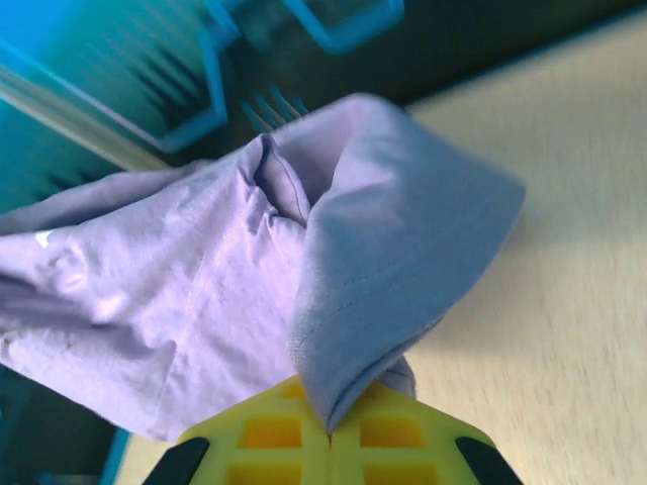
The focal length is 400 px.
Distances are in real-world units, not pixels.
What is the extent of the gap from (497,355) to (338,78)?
1.495 feet

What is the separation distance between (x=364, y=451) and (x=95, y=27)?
757mm

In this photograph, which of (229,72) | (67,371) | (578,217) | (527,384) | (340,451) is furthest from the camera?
(229,72)

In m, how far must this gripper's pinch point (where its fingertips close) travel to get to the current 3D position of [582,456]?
0.331

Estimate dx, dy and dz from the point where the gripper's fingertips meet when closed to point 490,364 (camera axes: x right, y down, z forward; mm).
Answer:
(162, 82, 295)

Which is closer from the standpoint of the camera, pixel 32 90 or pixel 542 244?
pixel 542 244

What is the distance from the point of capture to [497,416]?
1.198ft

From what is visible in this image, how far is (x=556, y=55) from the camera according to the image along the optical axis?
49.3 cm

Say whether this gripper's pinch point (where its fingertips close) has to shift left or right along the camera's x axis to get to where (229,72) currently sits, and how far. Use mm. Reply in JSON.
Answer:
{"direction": "left", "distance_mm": 156}

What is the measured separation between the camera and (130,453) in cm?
71.5

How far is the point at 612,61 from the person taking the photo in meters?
0.442

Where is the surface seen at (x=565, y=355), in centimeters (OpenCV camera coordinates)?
(21.6, 9.7, 35.2)

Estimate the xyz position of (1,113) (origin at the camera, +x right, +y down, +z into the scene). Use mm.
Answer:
(-601, -247, 728)

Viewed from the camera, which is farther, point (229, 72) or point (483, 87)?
point (229, 72)

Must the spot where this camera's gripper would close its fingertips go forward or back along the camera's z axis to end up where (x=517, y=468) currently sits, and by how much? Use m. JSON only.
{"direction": "forward", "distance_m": 0.246}

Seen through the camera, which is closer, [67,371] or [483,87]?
[67,371]

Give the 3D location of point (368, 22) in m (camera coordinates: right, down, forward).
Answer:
(0.058, -0.298, 0.522)

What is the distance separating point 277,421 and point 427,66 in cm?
59.4

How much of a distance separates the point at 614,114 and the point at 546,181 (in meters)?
0.094

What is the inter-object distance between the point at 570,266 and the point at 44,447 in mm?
878

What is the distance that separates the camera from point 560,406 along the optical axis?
338 millimetres

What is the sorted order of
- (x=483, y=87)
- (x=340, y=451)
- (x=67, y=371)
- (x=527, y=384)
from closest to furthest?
(x=340, y=451) → (x=67, y=371) → (x=527, y=384) → (x=483, y=87)

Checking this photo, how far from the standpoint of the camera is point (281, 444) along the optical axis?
0.071 m

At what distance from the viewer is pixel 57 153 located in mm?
785

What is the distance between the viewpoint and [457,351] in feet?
1.363

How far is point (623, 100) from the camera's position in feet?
1.362

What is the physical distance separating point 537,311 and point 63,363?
0.409 meters
